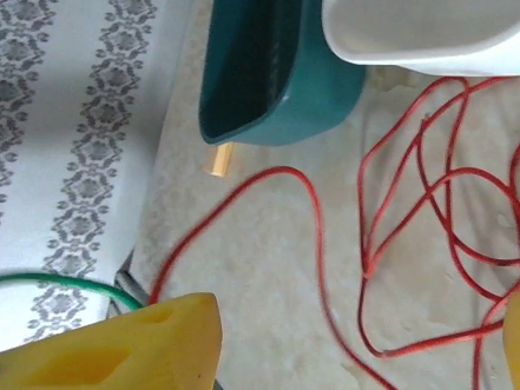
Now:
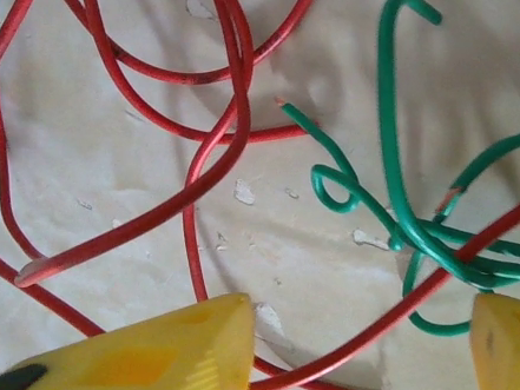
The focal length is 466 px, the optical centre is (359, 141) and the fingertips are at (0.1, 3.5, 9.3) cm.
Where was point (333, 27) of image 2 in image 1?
out of view
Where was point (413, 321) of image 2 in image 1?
out of view
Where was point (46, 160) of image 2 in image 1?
[388, 294]
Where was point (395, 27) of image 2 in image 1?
out of view
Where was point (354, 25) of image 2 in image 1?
out of view
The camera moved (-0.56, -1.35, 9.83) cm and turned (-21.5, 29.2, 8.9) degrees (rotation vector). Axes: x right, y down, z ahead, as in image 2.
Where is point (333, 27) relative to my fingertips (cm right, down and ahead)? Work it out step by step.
Same point in image 1: out of view, so can't triangulate
Depth ≈ 11.7 cm
Right of the camera = (x - centre x) · depth / focal length = (333 - 359) · 11.7 / 466 = -0.7 cm
Down from the camera = (y - centre y) · depth / focal length = (27 - 141) · 11.7 / 466 = -2.9 cm
From the fingertips = (right, down, depth) - fingertips = (-0.7, -2.9, 11.7) - (0.1, 3.5, 9.3) = (-0.8, -6.4, 2.4) cm
Between the fingers? no
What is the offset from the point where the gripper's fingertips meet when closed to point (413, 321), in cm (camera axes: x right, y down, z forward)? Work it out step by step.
Same point in image 1: out of view, so can't triangulate
Depth ≈ 12.3 cm
Right of the camera = (x - centre x) · depth / focal length = (413 - 359) · 12.3 / 466 = 1.4 cm
Down from the camera = (y - centre y) · depth / focal length = (321 - 141) · 12.3 / 466 = 4.8 cm
From the fingertips = (right, down, depth) - fingertips = (1.4, 4.8, 12.3) - (0.1, 3.5, 9.3) = (1.3, 1.3, 3.0) cm
Between the fingers? no
